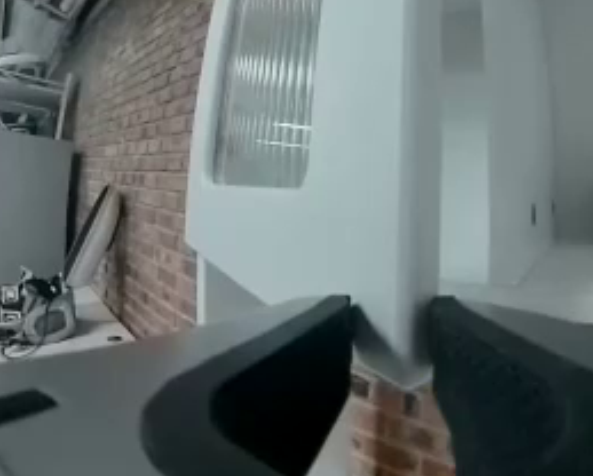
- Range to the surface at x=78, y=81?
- 2366 millimetres.
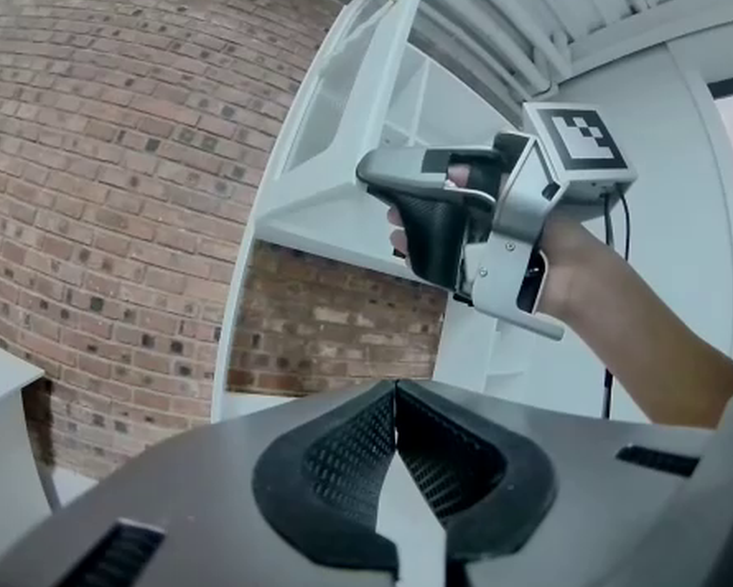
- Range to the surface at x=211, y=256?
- 657 millimetres.
